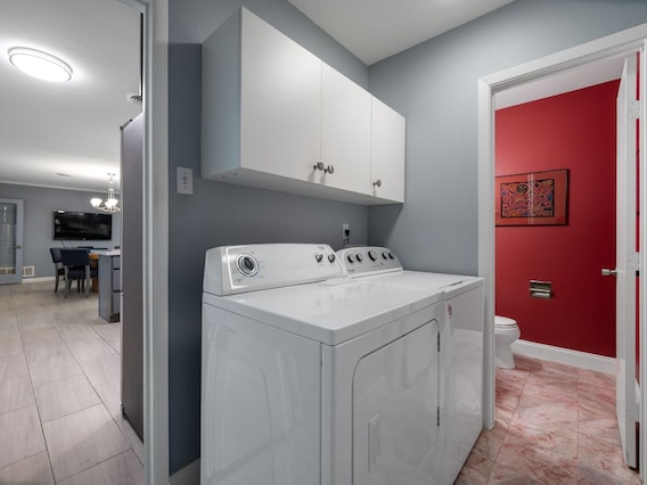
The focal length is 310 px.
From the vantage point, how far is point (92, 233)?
7992mm

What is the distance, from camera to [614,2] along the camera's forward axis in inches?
60.6

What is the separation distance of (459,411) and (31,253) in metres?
9.59

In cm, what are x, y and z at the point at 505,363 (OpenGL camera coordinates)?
(152, -102, -268)

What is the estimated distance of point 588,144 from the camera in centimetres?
274

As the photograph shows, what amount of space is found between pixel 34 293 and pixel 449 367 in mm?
7451

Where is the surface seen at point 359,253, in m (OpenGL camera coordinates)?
(0.21, -0.07, -1.89)

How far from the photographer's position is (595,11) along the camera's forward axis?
1585mm

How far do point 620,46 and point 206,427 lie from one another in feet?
8.15

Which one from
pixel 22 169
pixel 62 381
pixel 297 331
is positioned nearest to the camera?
pixel 297 331

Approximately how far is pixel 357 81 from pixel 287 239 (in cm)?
138

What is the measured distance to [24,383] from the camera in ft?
7.03

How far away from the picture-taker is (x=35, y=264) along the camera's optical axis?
718 centimetres

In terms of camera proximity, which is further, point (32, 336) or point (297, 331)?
point (32, 336)

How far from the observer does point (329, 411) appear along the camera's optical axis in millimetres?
713

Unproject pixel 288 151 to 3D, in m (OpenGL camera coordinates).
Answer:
(-0.15, 0.39, -1.33)

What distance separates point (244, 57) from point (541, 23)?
1643mm

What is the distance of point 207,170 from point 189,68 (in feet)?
1.49

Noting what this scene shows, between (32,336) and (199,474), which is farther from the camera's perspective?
(32,336)

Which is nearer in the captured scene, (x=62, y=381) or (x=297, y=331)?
(x=297, y=331)

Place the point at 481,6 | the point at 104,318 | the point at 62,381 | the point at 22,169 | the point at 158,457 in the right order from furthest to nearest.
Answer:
the point at 22,169
the point at 104,318
the point at 62,381
the point at 481,6
the point at 158,457

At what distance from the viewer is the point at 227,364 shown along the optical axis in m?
1.04

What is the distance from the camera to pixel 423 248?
6.97 feet
